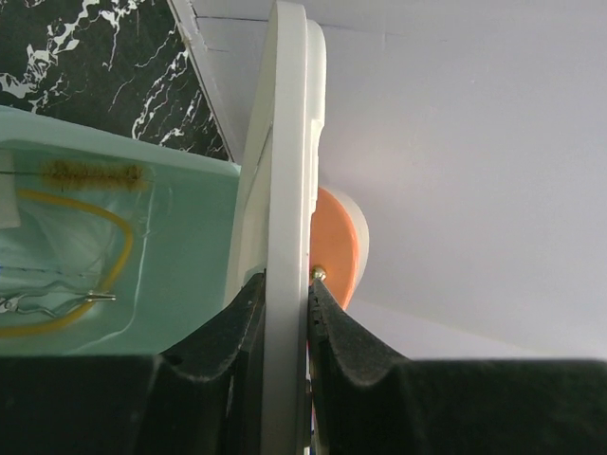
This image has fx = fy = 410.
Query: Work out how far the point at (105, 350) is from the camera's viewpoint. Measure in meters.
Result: Somewhere near 0.397 meters.
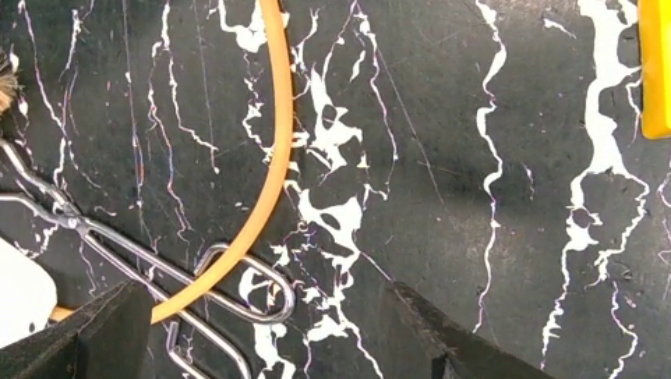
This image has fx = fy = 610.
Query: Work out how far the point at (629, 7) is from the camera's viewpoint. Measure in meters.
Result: Somewhere near 0.200 meters.
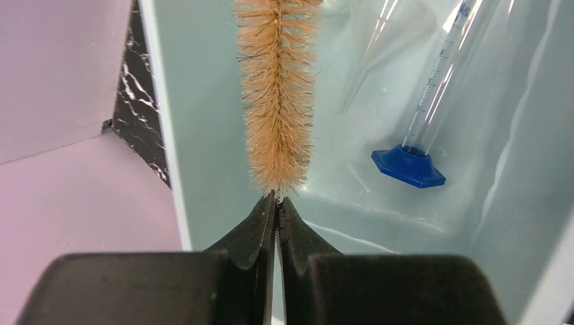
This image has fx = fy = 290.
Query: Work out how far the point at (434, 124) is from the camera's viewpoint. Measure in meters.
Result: Somewhere near 0.231 meters.
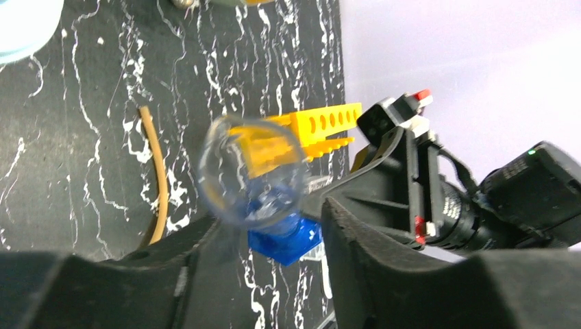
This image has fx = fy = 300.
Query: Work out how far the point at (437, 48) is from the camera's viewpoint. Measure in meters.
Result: Somewhere near 0.634 meters.
